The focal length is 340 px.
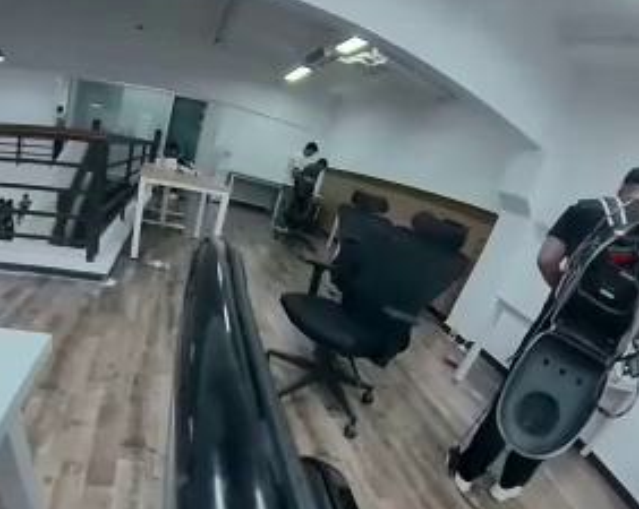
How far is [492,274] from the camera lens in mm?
3597

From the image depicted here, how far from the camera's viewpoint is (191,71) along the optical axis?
17.595ft

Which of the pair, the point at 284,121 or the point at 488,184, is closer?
the point at 488,184

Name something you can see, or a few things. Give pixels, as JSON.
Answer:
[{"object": "person", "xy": [572, 231]}]

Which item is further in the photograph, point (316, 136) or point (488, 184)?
point (316, 136)

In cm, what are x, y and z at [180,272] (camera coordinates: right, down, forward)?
(-119.6, 11.4, 285.9)

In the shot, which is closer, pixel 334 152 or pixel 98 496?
pixel 98 496

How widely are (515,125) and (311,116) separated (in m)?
3.81

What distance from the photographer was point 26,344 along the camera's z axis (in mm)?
317

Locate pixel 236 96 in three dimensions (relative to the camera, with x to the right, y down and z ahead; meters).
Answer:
(-1.275, -2.702, 5.775)

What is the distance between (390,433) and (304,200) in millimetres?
4573

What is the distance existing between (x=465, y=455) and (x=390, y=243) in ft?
4.00

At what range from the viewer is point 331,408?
169.0 centimetres

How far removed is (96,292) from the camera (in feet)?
6.66

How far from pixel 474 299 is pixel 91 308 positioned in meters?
3.61

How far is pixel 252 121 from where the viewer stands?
5.88m

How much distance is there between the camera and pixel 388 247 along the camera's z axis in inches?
80.53

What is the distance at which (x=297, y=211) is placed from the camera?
5820mm
